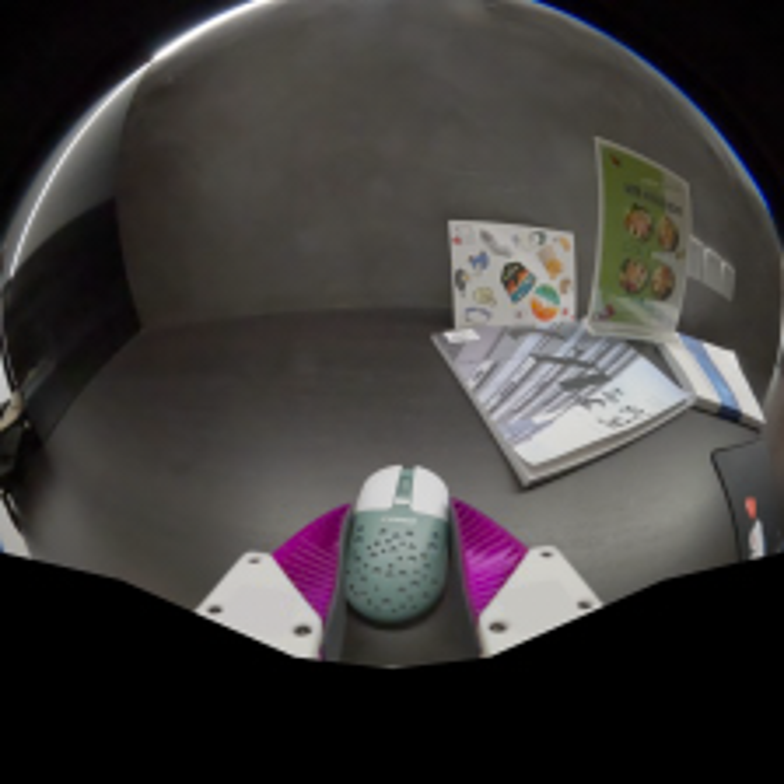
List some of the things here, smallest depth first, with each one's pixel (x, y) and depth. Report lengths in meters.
1. magazine: [561, 397], 0.274 m
2. magazine: [502, 274], 0.385 m

